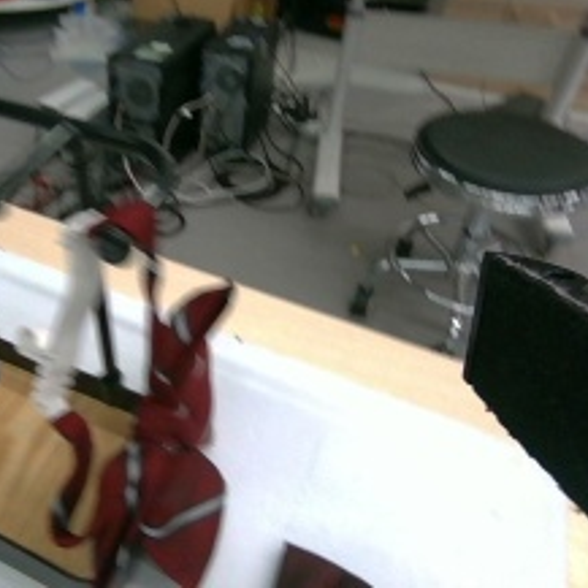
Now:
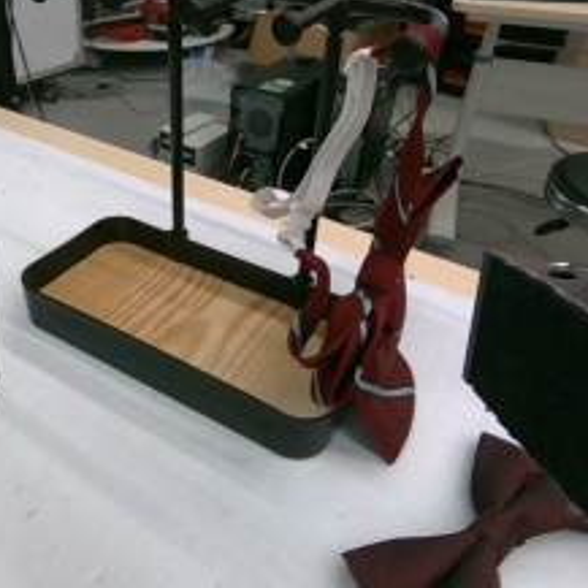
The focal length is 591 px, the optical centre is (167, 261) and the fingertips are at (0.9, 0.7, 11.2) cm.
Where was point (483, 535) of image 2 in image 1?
out of view
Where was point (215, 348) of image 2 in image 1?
[16, 472]
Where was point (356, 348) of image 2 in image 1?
[123, 515]
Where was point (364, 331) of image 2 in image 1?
[132, 497]
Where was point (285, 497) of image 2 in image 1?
out of view
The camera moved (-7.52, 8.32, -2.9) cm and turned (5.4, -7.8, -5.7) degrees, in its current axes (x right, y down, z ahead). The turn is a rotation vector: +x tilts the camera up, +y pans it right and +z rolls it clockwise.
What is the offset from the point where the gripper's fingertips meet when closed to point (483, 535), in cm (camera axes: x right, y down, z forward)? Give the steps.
Match in image 1: out of view, so can't triangulate
Estimated depth ≈ 23.2 cm
Right of the camera ≈ 12.5 cm
Down from the camera ≈ 10.9 cm
From the fingertips = (right, down, depth) − fingertips = (12.5, 10.9, 23.2) − (0.9, 0.7, 11.2) = (11.6, 10.2, 12.0) cm
Would the fingertips close on that exact spot? no
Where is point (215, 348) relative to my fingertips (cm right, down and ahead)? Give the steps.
Match in image 1: (16, 472)
Lens distortion: small
Corrected for the turn = (16, 472) rotated by (-5.4, 7.8, 5.7) degrees = (72, 518)
Shift in y = 518 − 348 = 170 px
Pixels from centre = 518 − 261 = 257 px
Depth = (focal length × move down − pixels from centre × move ahead) / shift = (591 × 8.32 − 257 × (-2.9)) / 170 = (4917.12 − (-745.3)) / 170 = 5662.42 / 170 = 33.3 cm
Right of the camera = (x − centre x) × depth / focal length = (215 − 167) × 33.3 / 591 = 2.7 cm
Down from the camera = (y − centre y) × depth / focal length = (348 − 261) × 33.3 / 591 = 4.9 cm
From the fingertips = (right, down, depth) − fingertips = (2.7, 4.9, 33.3) − (0.9, 0.7, 11.2) = (1.8, 4.2, 22.1) cm
Would the fingertips close on that exact spot? no
